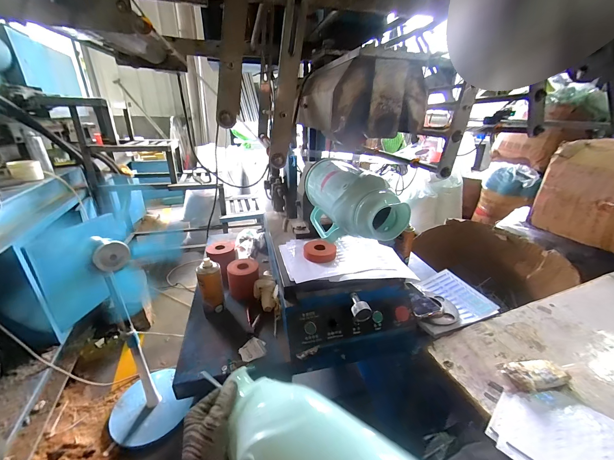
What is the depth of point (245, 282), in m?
0.797
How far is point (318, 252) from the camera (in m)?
0.765
